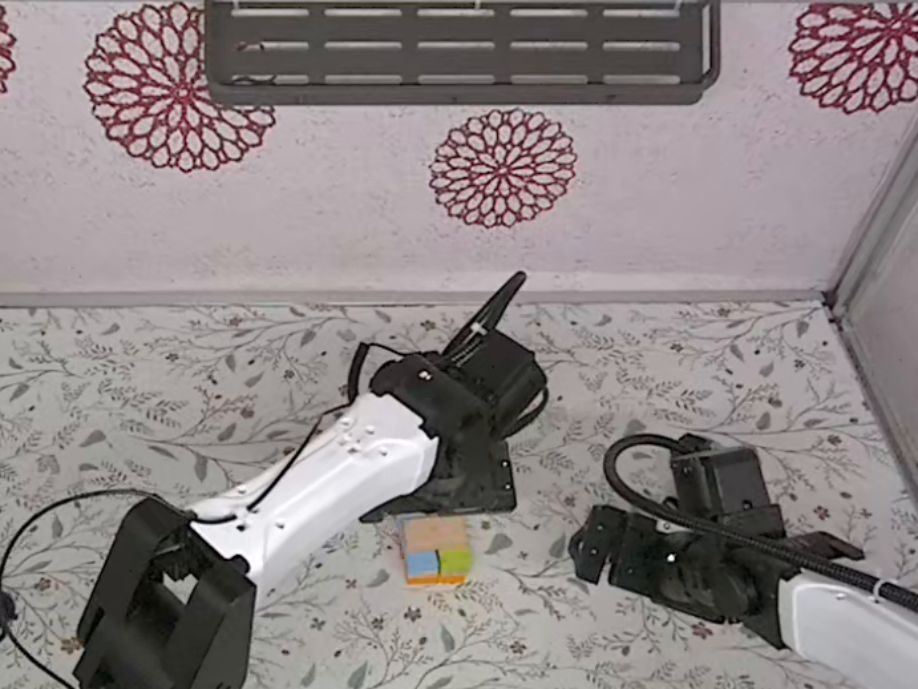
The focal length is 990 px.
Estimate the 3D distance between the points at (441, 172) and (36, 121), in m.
0.460
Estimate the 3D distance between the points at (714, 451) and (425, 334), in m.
0.526
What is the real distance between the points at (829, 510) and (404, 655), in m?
0.485
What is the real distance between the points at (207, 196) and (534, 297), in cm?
43.1
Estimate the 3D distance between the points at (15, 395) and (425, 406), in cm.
63.9
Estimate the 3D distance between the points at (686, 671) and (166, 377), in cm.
64.5
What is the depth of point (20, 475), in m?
1.073
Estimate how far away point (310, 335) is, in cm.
121.3
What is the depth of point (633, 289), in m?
1.284
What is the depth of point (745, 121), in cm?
110.2
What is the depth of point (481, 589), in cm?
98.5
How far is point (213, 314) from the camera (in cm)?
123.3
